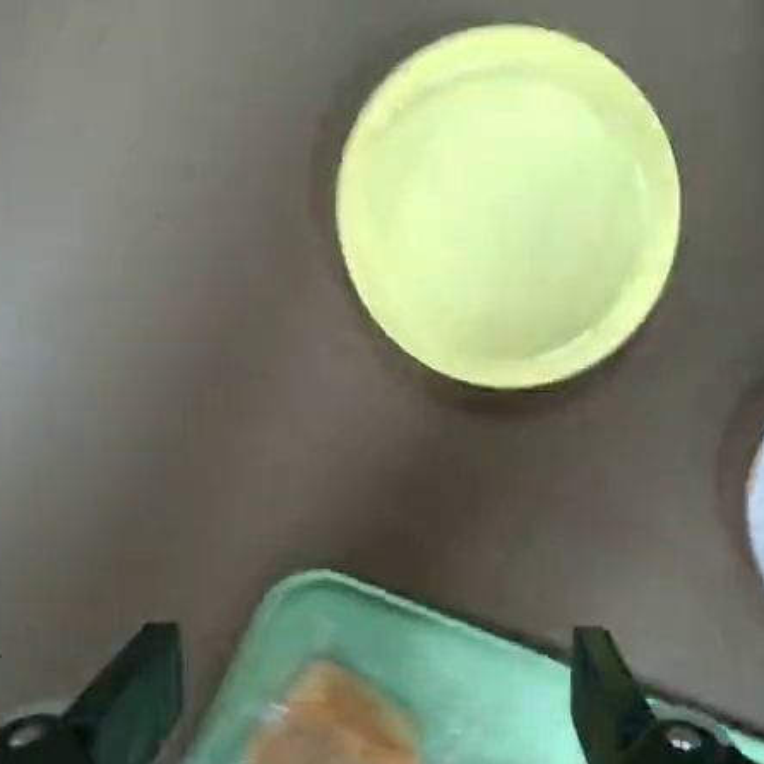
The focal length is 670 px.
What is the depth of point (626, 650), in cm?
41.5
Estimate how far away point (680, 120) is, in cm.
37.3
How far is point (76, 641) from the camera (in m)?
0.38
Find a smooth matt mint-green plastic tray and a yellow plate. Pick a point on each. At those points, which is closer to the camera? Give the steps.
Smooth matt mint-green plastic tray: pixel (487, 701), depth ≈ 40.9 cm
Yellow plate: pixel (509, 180), depth ≈ 36.3 cm
Depths: 36.3 < 40.9
Answer: yellow plate
